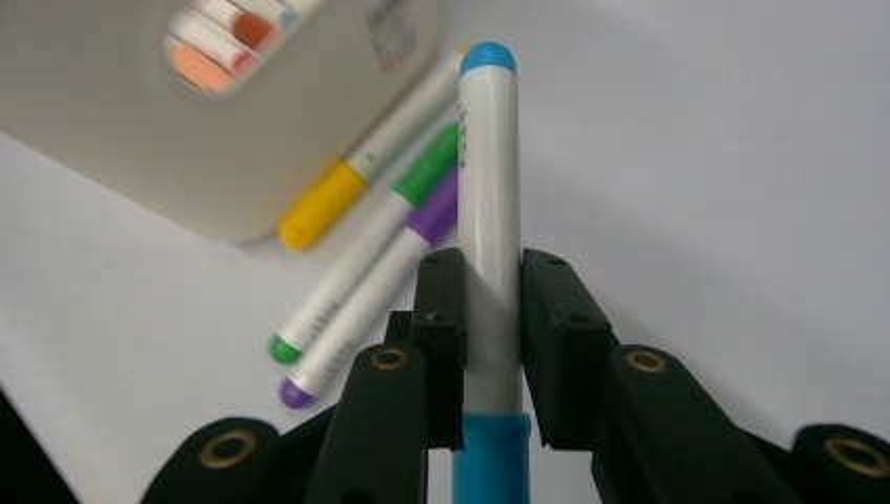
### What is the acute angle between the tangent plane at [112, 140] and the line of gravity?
approximately 4°

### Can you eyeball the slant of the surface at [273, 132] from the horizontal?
approximately 88°

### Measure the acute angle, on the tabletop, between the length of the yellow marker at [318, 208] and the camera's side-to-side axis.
approximately 50°

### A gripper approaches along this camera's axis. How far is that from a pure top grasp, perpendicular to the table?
approximately 21°

